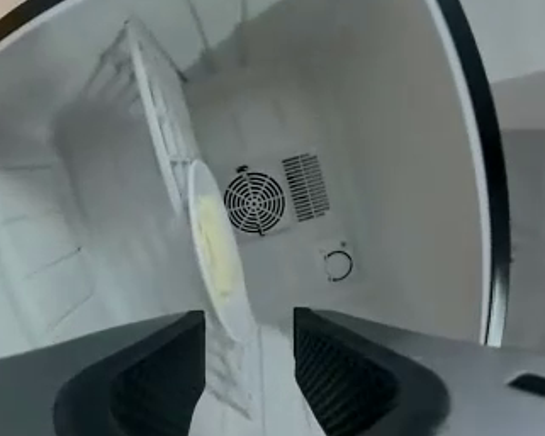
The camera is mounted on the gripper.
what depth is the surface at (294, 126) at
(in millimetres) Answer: 318
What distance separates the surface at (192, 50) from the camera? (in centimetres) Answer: 20.5
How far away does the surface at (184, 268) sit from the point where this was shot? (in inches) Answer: 13.1
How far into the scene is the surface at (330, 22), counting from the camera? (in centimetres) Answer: 21.1
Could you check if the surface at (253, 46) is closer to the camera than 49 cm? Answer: yes
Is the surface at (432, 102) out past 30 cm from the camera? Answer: no
